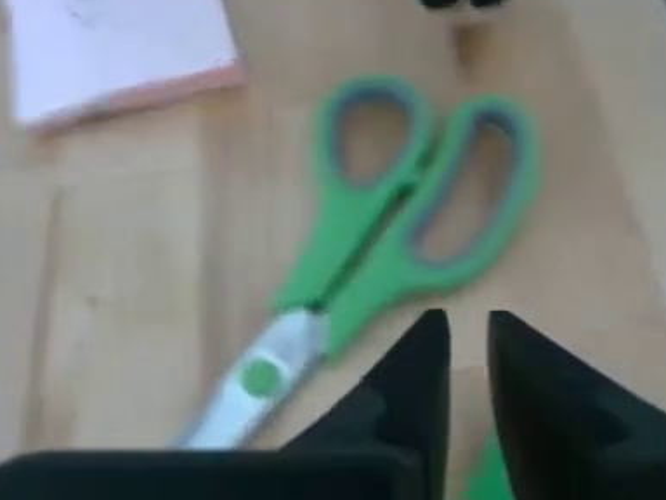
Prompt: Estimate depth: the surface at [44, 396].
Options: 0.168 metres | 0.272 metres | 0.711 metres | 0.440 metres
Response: 0.168 metres

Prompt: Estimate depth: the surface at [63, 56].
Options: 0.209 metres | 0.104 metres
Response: 0.209 metres

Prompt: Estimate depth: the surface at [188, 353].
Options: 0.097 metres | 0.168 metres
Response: 0.168 metres

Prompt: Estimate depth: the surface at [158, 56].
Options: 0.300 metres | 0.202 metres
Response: 0.202 metres

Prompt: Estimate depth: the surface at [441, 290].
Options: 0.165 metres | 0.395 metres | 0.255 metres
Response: 0.165 metres

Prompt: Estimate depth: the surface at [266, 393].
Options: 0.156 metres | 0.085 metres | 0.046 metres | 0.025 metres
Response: 0.156 metres

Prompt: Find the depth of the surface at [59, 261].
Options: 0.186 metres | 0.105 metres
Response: 0.186 metres

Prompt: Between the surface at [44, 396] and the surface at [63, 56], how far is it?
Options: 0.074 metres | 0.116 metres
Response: 0.116 metres

